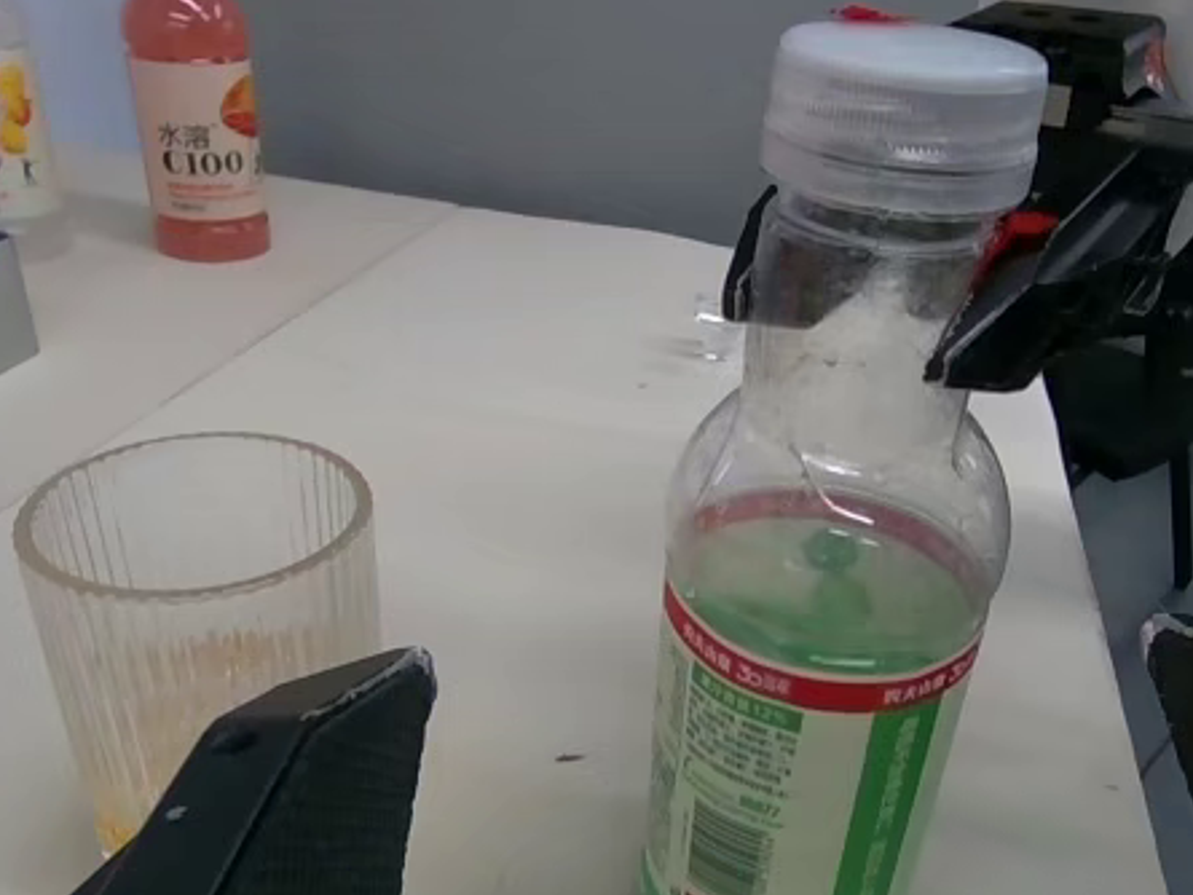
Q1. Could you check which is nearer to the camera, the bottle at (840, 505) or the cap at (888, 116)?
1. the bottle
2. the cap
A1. 2.

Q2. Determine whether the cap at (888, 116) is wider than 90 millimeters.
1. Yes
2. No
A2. 2.

